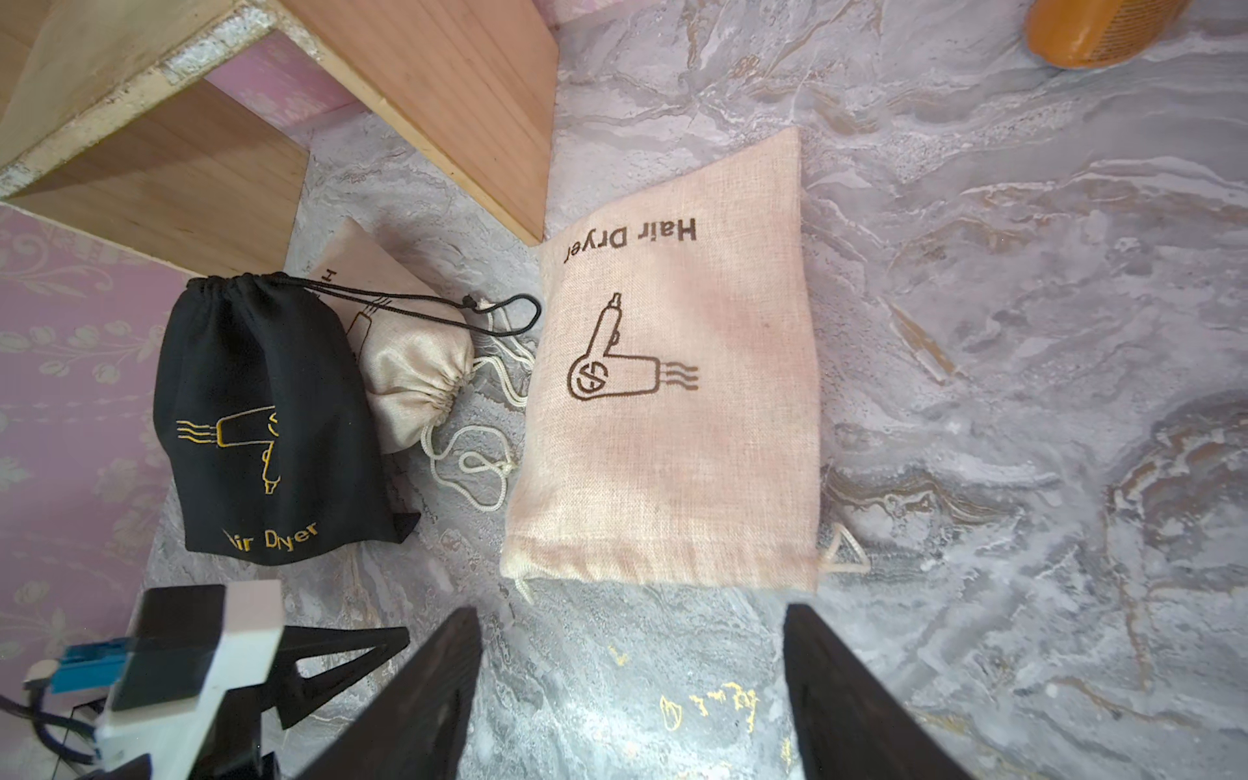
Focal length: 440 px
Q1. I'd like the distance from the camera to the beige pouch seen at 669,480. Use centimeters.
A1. Approx. 22.3cm.

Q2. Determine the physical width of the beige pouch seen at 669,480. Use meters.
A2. Approx. 0.158m.

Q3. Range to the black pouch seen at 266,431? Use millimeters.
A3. Approx. 327mm.

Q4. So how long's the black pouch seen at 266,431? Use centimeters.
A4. Approx. 19.7cm.

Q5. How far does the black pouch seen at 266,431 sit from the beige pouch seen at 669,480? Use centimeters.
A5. Approx. 30.9cm.

